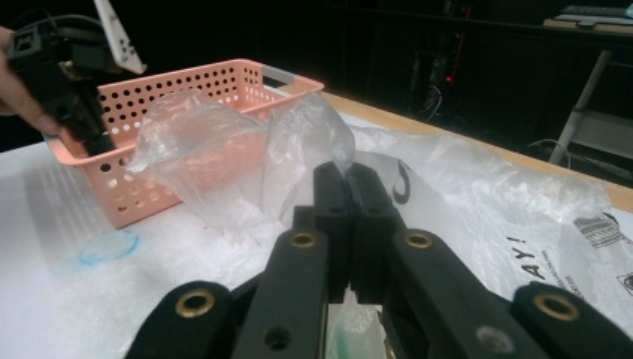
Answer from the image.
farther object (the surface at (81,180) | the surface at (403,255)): surface at (81,180)
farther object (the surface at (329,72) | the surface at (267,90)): surface at (329,72)
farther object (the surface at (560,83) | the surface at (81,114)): surface at (560,83)
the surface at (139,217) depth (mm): 326
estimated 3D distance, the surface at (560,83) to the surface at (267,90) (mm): 1402
